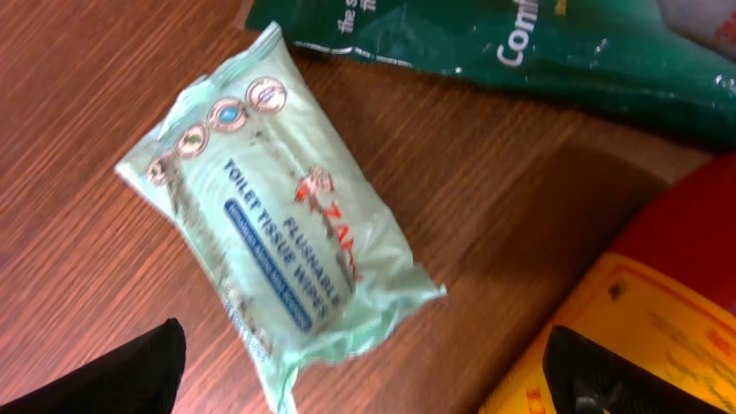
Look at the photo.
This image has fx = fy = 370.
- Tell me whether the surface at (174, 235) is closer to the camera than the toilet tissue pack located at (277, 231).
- no
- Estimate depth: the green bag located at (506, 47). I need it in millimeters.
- 139 mm
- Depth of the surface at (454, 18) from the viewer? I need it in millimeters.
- 145 mm
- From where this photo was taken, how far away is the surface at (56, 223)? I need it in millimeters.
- 161 mm
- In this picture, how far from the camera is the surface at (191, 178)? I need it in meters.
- 0.125 m
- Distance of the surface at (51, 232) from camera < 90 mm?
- no
